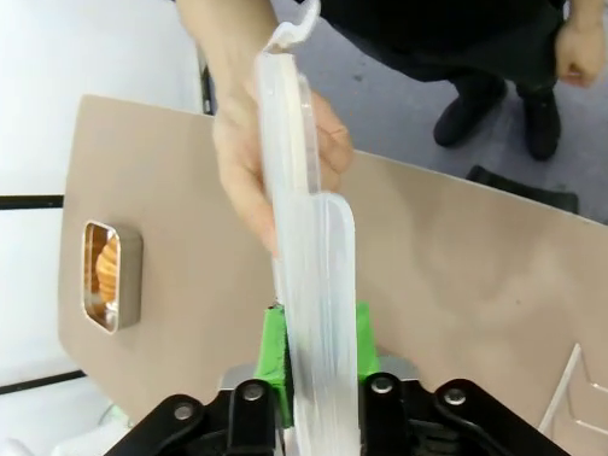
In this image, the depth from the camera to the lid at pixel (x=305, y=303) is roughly 0.122 meters.
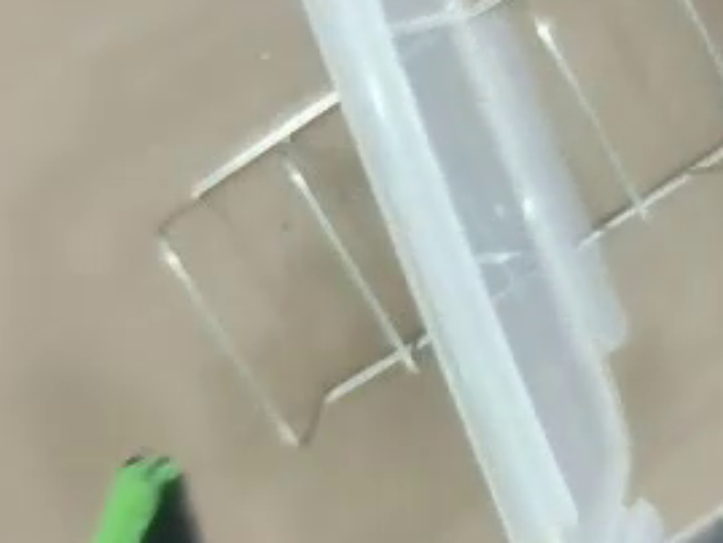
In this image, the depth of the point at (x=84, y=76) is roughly 0.348 meters.
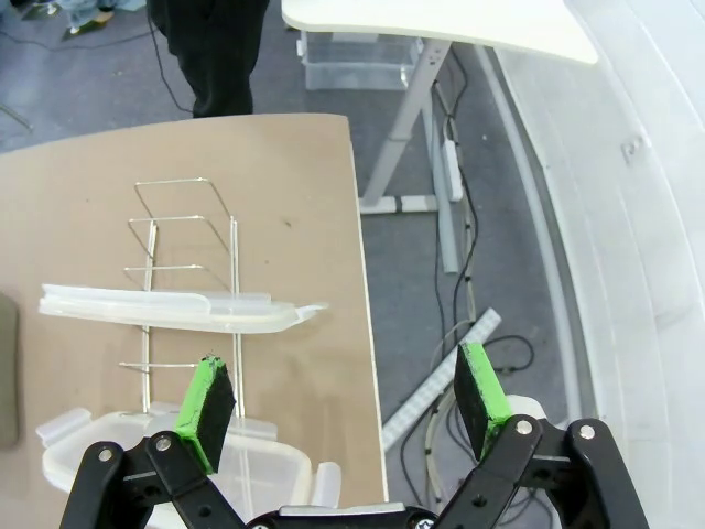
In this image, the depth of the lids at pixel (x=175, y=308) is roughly 0.207 meters.
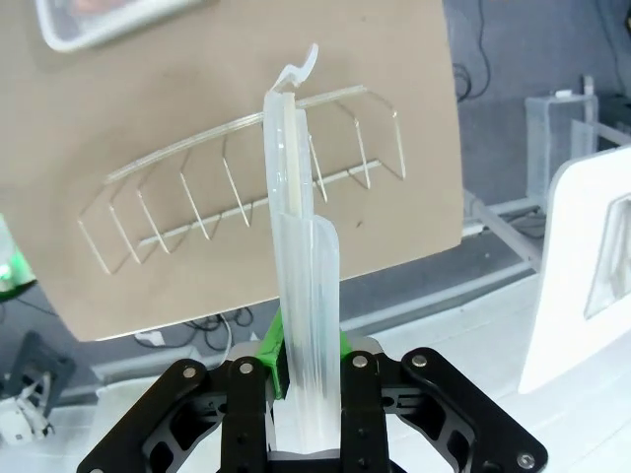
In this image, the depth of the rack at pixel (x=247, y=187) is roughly 0.400 meters.
